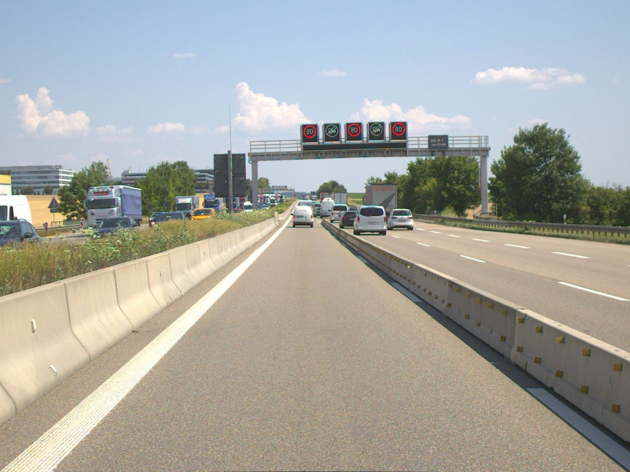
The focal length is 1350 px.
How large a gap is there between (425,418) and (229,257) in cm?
2623

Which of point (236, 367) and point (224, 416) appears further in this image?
point (236, 367)

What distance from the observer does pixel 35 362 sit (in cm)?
1109

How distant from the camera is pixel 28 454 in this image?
8.46 metres

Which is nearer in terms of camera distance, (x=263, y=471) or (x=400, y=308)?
(x=263, y=471)

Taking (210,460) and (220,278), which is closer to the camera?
(210,460)

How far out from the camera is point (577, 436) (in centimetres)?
932

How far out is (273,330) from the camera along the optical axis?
17395 millimetres

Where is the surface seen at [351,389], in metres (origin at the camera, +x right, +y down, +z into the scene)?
(0.32, 1.32, 11.66)

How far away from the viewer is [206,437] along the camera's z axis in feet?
30.2

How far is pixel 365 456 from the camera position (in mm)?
8582

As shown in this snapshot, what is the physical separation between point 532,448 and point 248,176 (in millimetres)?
68561

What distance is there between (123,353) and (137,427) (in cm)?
489

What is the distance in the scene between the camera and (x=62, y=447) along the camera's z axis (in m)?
8.75

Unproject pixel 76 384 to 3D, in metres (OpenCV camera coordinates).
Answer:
(-2.11, 1.30, 11.93)

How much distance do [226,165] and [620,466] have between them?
6918 cm

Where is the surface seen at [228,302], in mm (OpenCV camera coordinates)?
(-1447, 1112, 22700)

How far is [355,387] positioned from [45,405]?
276 centimetres

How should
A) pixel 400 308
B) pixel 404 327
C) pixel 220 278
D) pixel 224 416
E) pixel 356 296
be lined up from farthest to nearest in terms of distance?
1. pixel 220 278
2. pixel 356 296
3. pixel 400 308
4. pixel 404 327
5. pixel 224 416

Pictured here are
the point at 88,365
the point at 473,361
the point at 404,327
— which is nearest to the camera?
the point at 88,365

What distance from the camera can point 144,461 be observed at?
8302 millimetres

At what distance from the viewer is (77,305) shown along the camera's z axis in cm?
1348

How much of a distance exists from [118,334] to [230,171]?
204 feet
